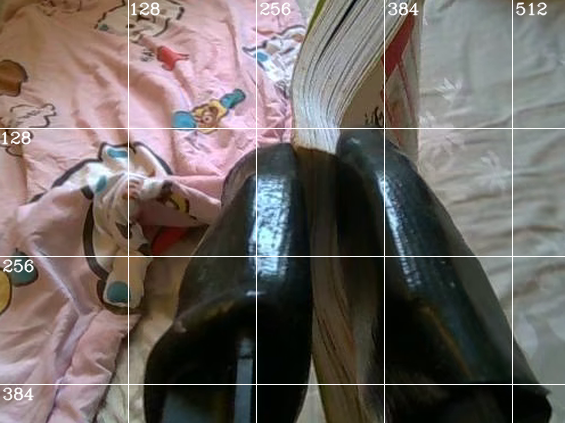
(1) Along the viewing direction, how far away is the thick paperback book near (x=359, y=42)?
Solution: 4.3 inches
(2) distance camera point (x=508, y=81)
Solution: 24.9 inches
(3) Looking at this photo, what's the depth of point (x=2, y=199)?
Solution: 24.2 inches
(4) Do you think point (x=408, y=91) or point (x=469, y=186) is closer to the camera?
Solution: point (x=408, y=91)
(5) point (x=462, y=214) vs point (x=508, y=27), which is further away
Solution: point (x=508, y=27)
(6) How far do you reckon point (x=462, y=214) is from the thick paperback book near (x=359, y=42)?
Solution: 17.1 inches
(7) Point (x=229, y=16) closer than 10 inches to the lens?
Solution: no
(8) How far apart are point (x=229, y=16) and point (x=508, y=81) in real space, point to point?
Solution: 20.6 inches
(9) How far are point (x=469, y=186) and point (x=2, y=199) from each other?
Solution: 23.6 inches
